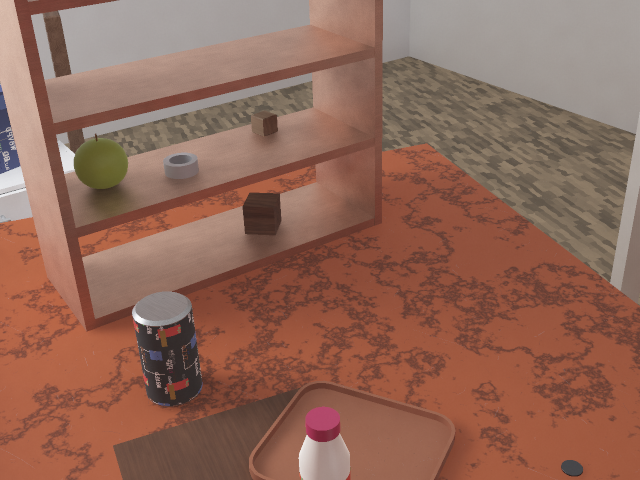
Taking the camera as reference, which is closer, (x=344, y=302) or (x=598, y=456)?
(x=598, y=456)

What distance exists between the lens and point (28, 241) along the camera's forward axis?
1282 millimetres

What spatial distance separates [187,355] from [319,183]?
0.568m

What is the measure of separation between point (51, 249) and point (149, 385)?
29.1 centimetres

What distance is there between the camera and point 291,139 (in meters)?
1.218

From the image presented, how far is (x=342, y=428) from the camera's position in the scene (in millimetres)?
880

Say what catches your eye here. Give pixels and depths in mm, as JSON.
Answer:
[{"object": "cube", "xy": [262, 213], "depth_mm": 1226}, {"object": "block", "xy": [264, 123], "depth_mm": 1220}]

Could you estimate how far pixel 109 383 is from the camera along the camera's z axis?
3.171 ft

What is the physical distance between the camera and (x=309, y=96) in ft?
13.264

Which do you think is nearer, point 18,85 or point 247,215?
point 18,85

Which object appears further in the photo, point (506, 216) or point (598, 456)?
point (506, 216)

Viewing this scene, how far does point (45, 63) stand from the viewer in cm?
341.3

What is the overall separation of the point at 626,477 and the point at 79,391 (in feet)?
2.032

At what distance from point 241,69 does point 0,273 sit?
483 millimetres

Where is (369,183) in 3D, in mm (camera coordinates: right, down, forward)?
(78, -89, 1263)

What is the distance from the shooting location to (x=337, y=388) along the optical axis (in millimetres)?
932

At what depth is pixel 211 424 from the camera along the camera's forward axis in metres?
0.897

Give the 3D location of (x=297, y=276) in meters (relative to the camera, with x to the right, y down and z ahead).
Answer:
(-0.033, 0.053, 1.163)
